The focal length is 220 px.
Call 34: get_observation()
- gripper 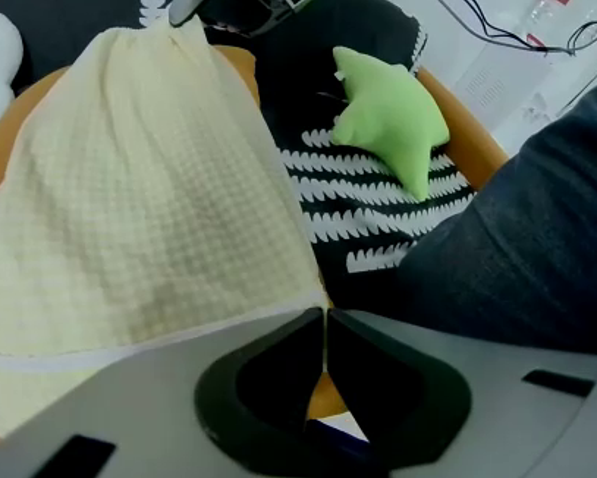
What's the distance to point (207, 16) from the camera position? 27.7 centimeters
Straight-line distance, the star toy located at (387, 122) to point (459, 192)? 27.2 centimeters
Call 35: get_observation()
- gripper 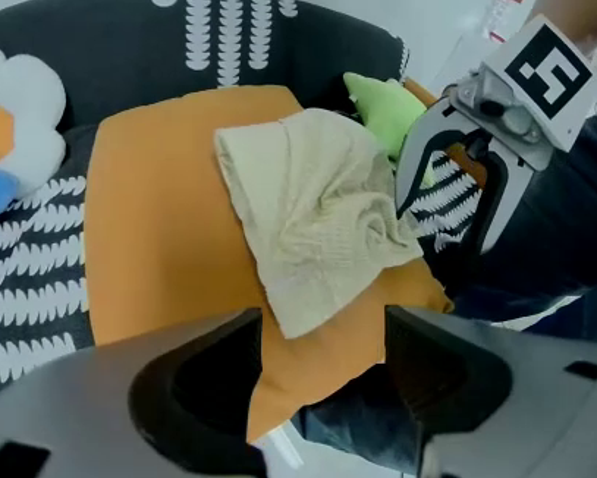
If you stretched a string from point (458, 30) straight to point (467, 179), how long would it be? 70.3 centimeters
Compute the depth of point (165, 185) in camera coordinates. 27.2 centimeters
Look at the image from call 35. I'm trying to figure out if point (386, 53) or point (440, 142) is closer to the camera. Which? Point (440, 142)
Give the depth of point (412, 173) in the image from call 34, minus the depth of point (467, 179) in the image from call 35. -18.7 centimeters
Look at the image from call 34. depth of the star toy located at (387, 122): 33.8 centimeters
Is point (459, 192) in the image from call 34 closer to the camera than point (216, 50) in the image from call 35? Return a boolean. False
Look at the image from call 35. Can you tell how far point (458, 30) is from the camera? 52.8 centimeters
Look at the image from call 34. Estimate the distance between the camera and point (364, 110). 33.5 centimeters
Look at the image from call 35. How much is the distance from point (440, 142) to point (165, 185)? 32.5 centimeters
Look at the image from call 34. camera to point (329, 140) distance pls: 40.7 centimeters
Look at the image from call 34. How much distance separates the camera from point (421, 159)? 36.3 centimeters
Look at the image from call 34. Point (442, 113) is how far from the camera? 45.5 centimeters
